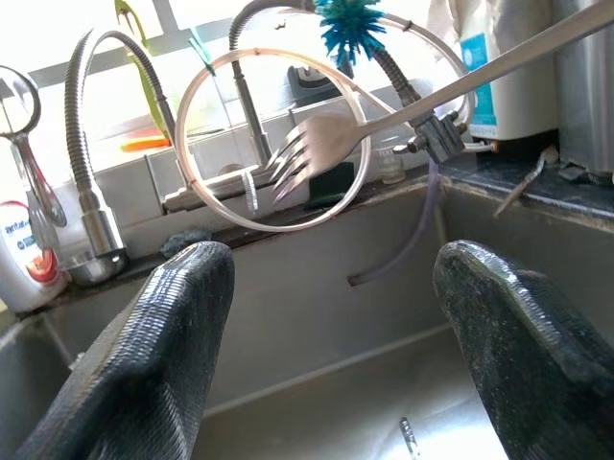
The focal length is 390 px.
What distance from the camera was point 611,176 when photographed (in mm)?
315

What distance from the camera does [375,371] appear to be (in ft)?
1.725

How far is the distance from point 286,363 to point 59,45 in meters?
0.510

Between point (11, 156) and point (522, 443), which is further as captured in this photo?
point (11, 156)

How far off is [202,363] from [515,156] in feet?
1.571

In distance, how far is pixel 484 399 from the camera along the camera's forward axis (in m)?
0.078

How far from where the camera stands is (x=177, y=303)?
6.5 cm

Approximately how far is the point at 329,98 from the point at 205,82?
6.86 inches

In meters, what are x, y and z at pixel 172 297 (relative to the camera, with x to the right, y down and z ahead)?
(-0.024, 0.011, 0.066)

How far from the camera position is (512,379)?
6.8cm

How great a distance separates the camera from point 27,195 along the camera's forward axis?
46.7cm

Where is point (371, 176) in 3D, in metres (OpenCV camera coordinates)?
(0.085, -0.077, 0.534)

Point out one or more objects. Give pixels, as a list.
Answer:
- fork (321, 144)

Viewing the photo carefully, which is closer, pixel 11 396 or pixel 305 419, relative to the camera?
pixel 11 396

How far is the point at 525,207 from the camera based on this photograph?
34.5cm

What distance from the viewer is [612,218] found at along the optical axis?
0.270 metres

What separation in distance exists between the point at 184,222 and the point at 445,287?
0.463 metres

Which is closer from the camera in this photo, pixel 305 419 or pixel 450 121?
pixel 450 121
